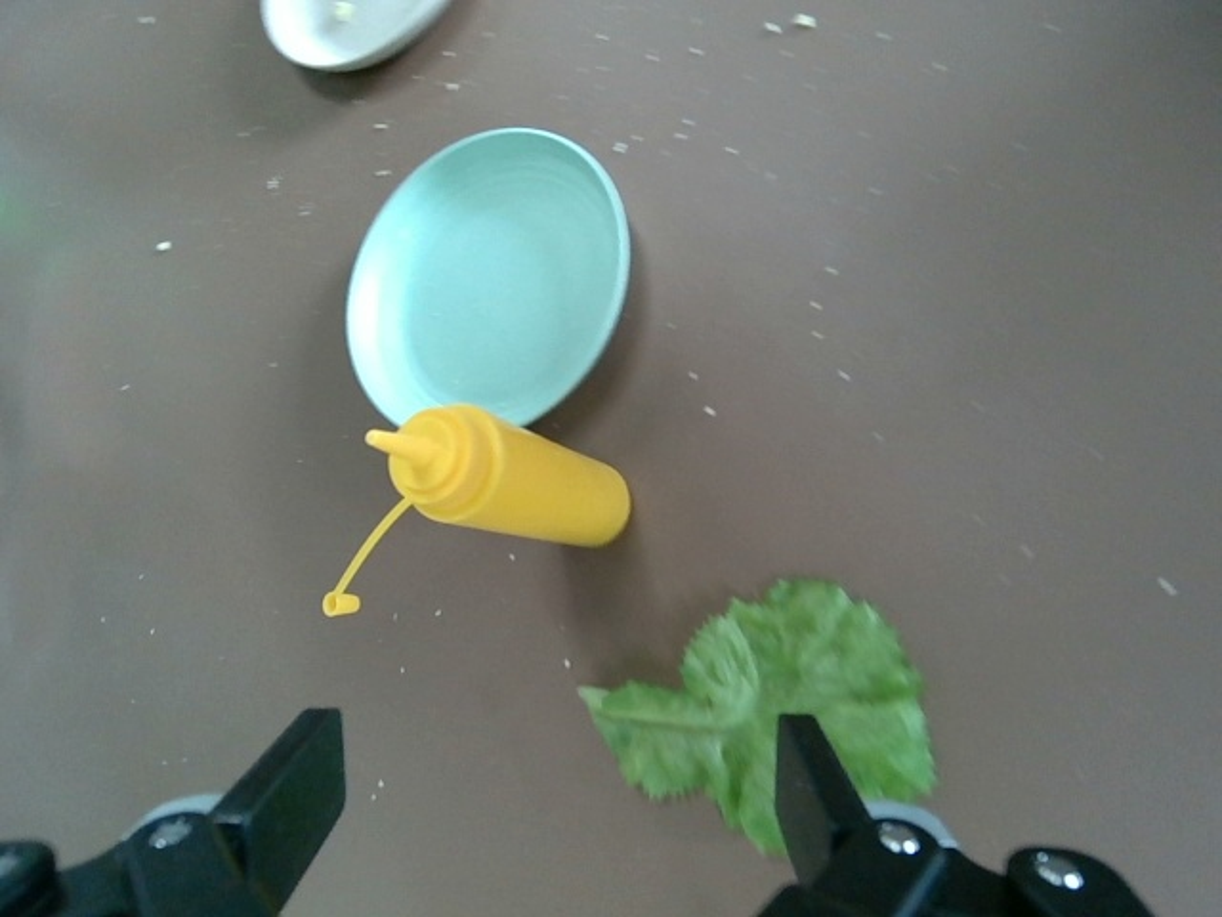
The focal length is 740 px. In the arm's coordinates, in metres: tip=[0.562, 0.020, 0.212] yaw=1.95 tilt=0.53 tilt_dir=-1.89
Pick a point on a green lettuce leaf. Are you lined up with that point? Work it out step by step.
Green lettuce leaf: pixel (804, 650)
Spot straight below the gripper: (772, 670)
Gap right in the image ≈ 0.015 m
Gap up in the image ≈ 0.009 m
Image right, in the arm's axes = (cos(yaw), sin(yaw)) = (cos(1.95), sin(1.95)) = (-0.370, 0.929)
Image up, in the arm's axes = (-sin(yaw), cos(yaw)) = (-0.929, -0.370)
Move = gap right * image right + gap up * image up = 0.015 * (-0.370, 0.929) + 0.009 * (-0.929, -0.370) = (-0.014, 0.011) m
New position = tip + move = (0.562, 0.020) + (-0.014, 0.011) = (0.548, 0.031) m
Length of the move = sqrt((-0.014)^2 + 0.011^2) = 0.018 m
Lined up (within 0.02 m)? 0.018 < 0.02, so yes
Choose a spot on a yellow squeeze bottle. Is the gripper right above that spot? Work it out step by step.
Yellow squeeze bottle: pixel (468, 469)
Spot straight below the gripper: (772, 670)
Gap right in the image ≈ -0.076 m
Gap up in the image ≈ 0.080 m
Image right, in the arm's axes = (cos(yaw), sin(yaw)) = (cos(1.95), sin(1.95)) = (-0.370, 0.929)
Image up, in the arm's axes = (-sin(yaw), cos(yaw)) = (-0.929, -0.370)
Move = gap right * image right + gap up * image up = -0.076 * (-0.370, 0.929) + 0.080 * (-0.929, -0.370) = (-0.046, -0.100) m
New position = tip + move = (0.562, 0.020) + (-0.046, -0.100) = (0.516, -0.080) m
Length of the move = sqrt((-0.046)^2 + (-0.100)^2) = 0.110 m
Lined up (within 0.02 m)? 0.110 >= 0.02, so no
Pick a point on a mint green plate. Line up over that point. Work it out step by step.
Mint green plate: pixel (489, 276)
Spot straight below the gripper: (772, 670)
Gap right in the image ≈ -0.164 m
Gap up in the image ≈ 0.239 m
Image right, in the arm's axes = (cos(yaw), sin(yaw)) = (cos(1.95), sin(1.95)) = (-0.370, 0.929)
Image up, in the arm's axes = (-sin(yaw), cos(yaw)) = (-0.929, -0.370)
Move = gap right * image right + gap up * image up = -0.164 * (-0.370, 0.929) + 0.239 * (-0.929, -0.370) = (-0.161, -0.241) m
New position = tip + move = (0.562, 0.020) + (-0.161, -0.241) = (0.401, -0.221) m
Length of the move = sqrt((-0.161)^2 + (-0.241)^2) = 0.290 m
Lined up to begin with (within 0.02 m)? 0.290 >= 0.02, so no
